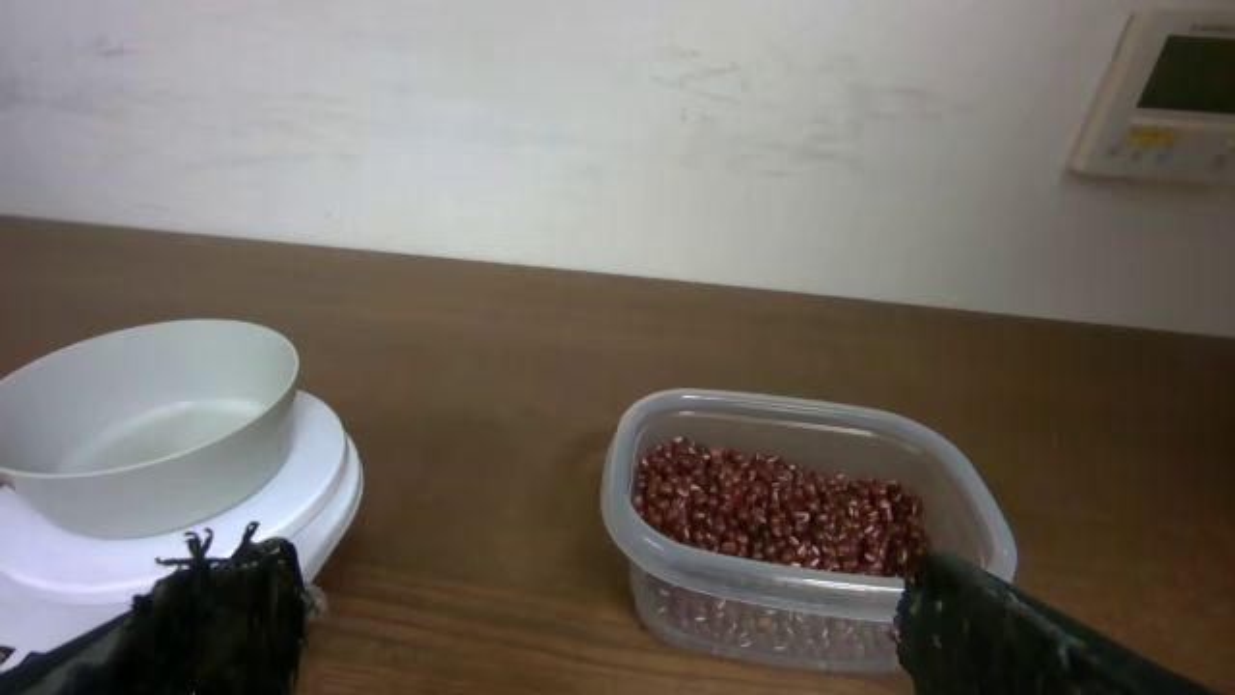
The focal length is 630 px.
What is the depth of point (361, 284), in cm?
57.1
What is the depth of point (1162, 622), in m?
0.303
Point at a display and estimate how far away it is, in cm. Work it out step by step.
Location: (1189, 85)
Endpoints: (1185, 111), (1190, 38)
Apparent size = √((1190 − 1185)² + (111 − 38)²) = 73 px
Real size ≈ 5.3 cm
Depth = focal length × real size ÷ apparent size = 630 × 5.3 ÷ 73 = 45.7 cm
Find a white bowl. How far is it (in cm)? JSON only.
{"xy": [143, 416], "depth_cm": 31.4}
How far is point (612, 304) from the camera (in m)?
0.573
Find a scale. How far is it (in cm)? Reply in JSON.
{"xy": [74, 576], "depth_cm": 24.6}
